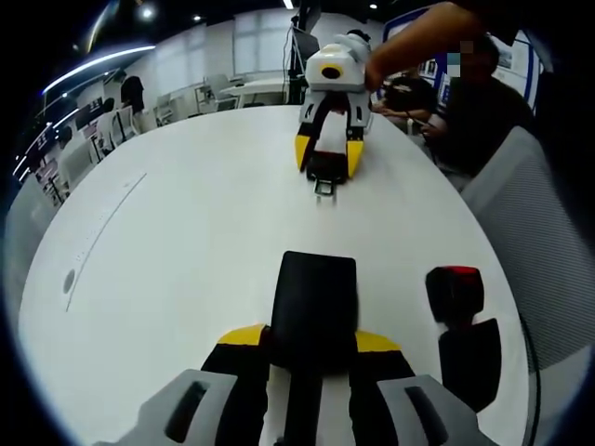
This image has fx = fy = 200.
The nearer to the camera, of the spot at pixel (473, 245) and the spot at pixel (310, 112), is the spot at pixel (473, 245).
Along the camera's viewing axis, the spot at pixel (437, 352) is 10.6 cm out.
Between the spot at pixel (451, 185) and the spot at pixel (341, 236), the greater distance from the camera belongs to the spot at pixel (451, 185).
